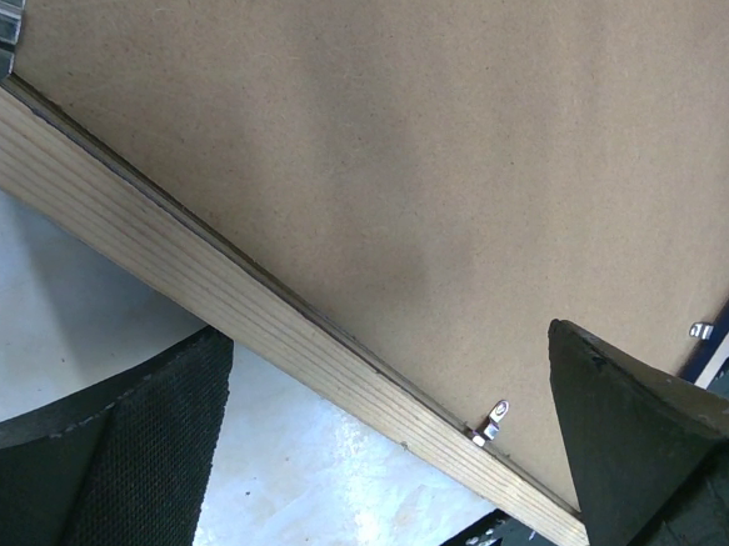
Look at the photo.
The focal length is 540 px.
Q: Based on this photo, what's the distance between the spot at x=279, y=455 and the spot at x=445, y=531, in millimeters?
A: 102
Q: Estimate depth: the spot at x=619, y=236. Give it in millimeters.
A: 225
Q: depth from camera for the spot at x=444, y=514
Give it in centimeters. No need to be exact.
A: 23
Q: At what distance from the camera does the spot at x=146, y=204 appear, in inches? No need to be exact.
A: 5
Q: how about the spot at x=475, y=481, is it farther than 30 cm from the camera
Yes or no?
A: No.
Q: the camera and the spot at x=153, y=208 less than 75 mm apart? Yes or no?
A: No.
